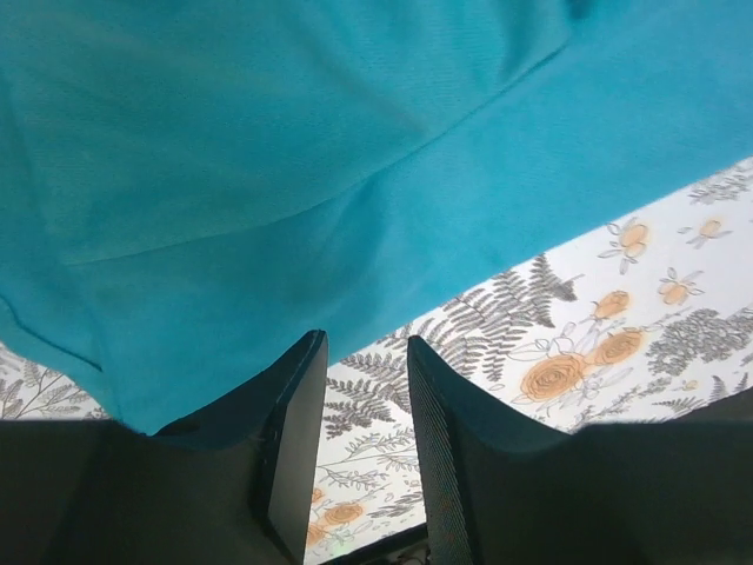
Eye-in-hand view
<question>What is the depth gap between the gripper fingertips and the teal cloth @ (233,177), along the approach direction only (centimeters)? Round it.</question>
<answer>4</answer>
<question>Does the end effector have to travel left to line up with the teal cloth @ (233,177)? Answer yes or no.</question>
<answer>yes</answer>
